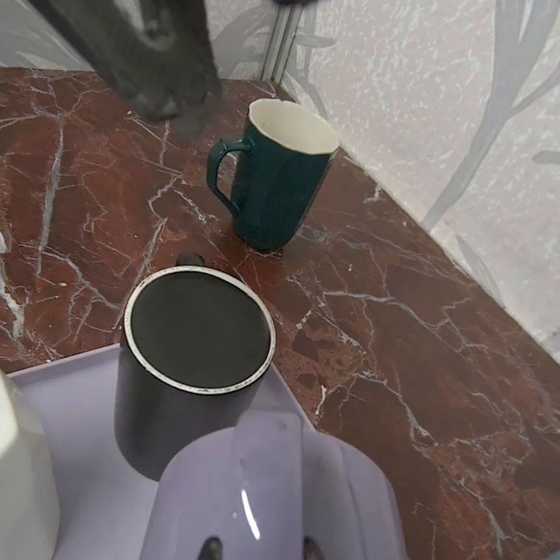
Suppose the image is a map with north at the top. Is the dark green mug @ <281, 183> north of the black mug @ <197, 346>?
yes

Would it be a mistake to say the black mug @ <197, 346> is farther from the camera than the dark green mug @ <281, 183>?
yes

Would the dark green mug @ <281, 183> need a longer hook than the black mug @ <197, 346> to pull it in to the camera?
yes

